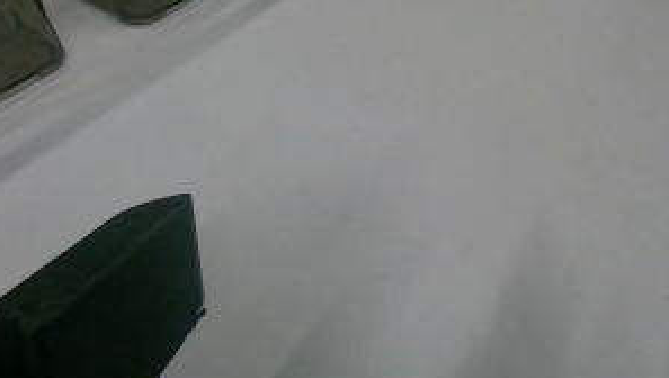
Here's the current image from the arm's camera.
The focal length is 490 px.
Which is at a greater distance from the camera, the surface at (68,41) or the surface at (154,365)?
surface at (68,41)
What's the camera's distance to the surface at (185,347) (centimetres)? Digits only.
12.8
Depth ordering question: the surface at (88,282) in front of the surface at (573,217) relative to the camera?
yes
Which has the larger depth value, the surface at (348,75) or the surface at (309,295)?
surface at (348,75)
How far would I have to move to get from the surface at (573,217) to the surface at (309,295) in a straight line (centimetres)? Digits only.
9.0
